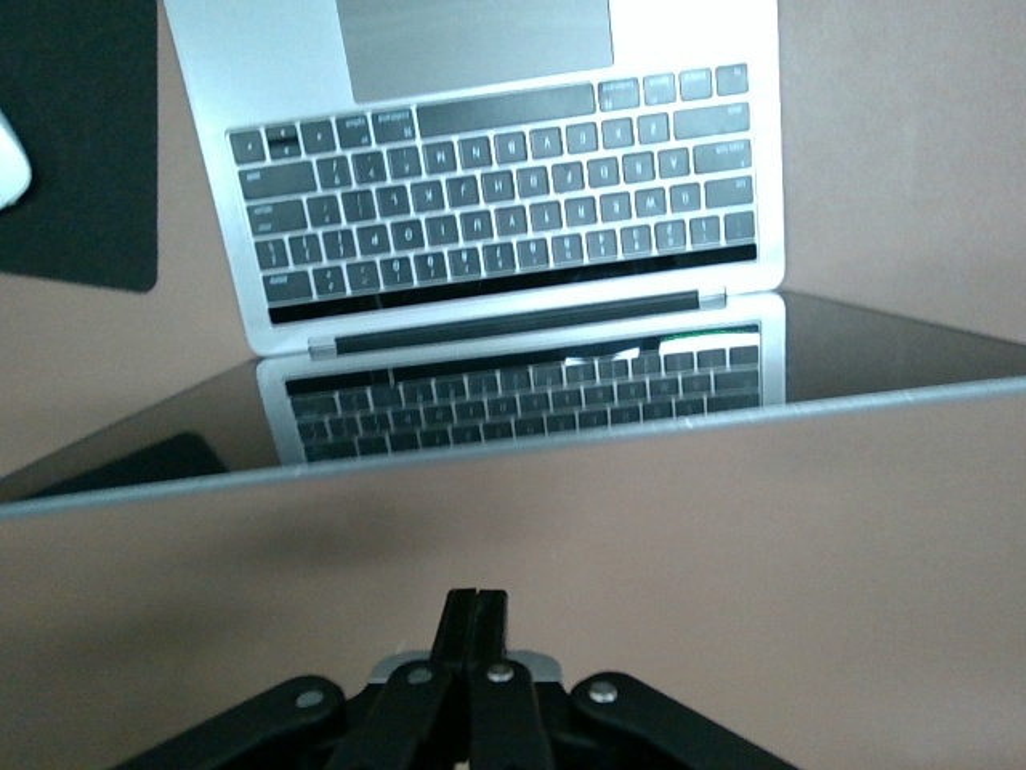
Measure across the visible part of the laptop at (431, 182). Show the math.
Physical span: about 30.3 cm
Edge pixels: (210, 182), (781, 182)
Span in pixels = 781 - 210 = 571 px
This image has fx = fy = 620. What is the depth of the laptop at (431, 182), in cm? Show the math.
Depth = focal length * physical span / span in pixels = 620 * 30.3 / 571 = 32.9 cm
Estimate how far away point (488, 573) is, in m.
0.39
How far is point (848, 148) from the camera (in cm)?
33.1
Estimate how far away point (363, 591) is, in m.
0.39
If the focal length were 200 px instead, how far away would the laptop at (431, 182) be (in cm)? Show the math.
Depth = focal length * physical span / span in pixels = 200 * 30.3 / 571 = 10.6 cm
